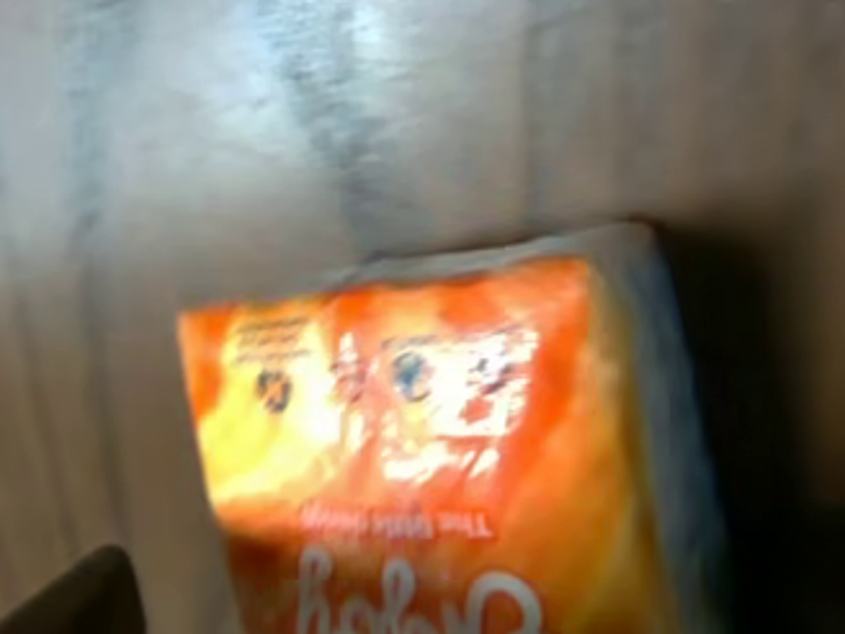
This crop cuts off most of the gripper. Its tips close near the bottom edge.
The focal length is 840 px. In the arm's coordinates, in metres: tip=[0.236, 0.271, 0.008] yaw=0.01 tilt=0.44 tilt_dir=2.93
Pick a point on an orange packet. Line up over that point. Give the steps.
Orange packet: pixel (449, 534)
Spot straight below the gripper: (413, 605)
Error right in the picture ≈ 0.009 m
Error up in the picture ≈ 0.021 m
Picture right, in the arm's axes = (cos(yaw), sin(yaw)) = (cos(0.01), sin(0.01)) = (1.000, 0.010)
Picture up, in the arm's axes = (-sin(yaw), cos(yaw)) = (-0.010, 1.000)
Move = error right × picture right + error up × picture up = 0.009 × (1.000, 0.010) + 0.021 × (-0.010, 1.000) = (0.009, 0.021) m
Target = tip + move = (0.236, 0.271) + (0.009, 0.021) = (0.245, 0.292) m
Distance to move = √(0.009² + 0.021²) = 0.023 m
Already lined up (within 0.02 m)? 0.023 ≥ 0.02, so no
